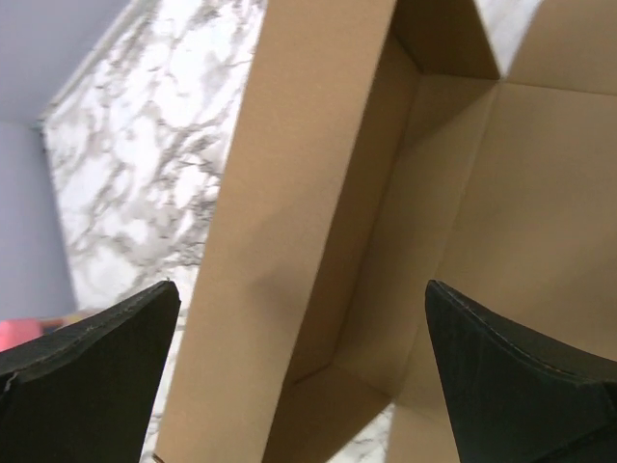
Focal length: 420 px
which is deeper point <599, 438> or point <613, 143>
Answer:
point <613, 143>
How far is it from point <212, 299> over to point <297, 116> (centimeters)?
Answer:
8.3 centimetres
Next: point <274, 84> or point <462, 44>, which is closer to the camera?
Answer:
point <274, 84>
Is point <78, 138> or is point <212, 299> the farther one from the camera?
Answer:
point <78, 138>
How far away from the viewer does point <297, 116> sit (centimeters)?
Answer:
16.1 centimetres
